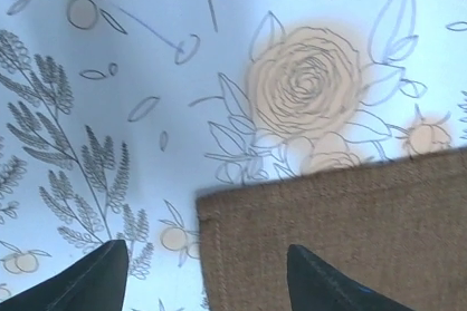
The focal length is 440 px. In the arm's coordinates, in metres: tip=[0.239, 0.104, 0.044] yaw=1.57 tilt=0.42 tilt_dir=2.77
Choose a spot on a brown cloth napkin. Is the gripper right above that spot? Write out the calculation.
Brown cloth napkin: at (461, 233)
Going straight down, the gripper lands at: (194, 214)
Error right in the image ≈ 0.120 m
Error up in the image ≈ -0.018 m
Image right, in the arm's axes = (cos(yaw), sin(yaw)) = (cos(1.57), sin(1.57)) = (0.001, 1.000)
Image up, in the arm's axes = (-sin(yaw), cos(yaw)) = (-1.000, 0.001)
Move = error right * image right + error up * image up = 0.120 * (0.001, 1.000) + (-0.018) * (-1.000, 0.001) = (0.018, 0.120) m
New position = tip + move = (0.239, 0.104) + (0.018, 0.120) = (0.257, 0.224) m
Length of the move = sqrt(0.018^2 + 0.120^2) = 0.121 m
Lined up (within 0.02 m)? 0.121 >= 0.02, so no
